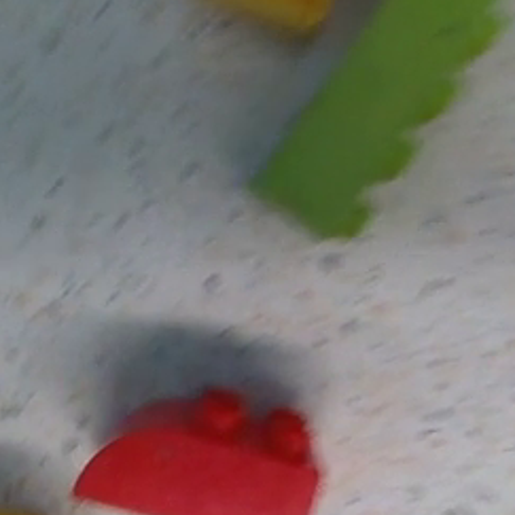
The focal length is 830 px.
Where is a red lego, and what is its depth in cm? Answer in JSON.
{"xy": [210, 469], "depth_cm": 16.5}
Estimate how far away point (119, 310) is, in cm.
19.1
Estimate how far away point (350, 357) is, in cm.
19.8
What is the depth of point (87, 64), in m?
0.186
